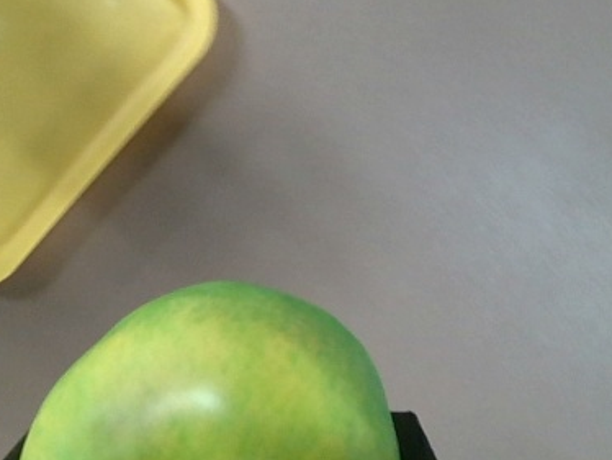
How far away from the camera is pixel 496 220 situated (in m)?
0.406

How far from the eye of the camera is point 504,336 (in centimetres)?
41.6

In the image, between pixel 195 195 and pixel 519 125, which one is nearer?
pixel 519 125

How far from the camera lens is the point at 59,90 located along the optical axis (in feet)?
1.377

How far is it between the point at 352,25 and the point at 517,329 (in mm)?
220

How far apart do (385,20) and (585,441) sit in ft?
0.972

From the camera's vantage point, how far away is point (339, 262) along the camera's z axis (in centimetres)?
42.0

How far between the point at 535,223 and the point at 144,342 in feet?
1.088

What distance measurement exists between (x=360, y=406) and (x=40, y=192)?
0.370 m

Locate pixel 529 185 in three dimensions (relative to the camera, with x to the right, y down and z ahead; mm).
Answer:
(138, -28, 401)

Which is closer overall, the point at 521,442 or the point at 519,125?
the point at 519,125

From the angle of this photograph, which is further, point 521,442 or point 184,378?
point 521,442

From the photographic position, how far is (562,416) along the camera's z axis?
41.8 centimetres

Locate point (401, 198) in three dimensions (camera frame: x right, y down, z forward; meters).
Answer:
(0.061, -0.020, 0.411)

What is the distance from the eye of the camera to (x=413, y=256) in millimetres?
415

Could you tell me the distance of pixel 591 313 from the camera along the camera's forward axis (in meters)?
0.408

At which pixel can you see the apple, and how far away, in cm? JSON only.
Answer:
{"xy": [211, 454], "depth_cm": 11.3}

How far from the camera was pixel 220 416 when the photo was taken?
0.374ft
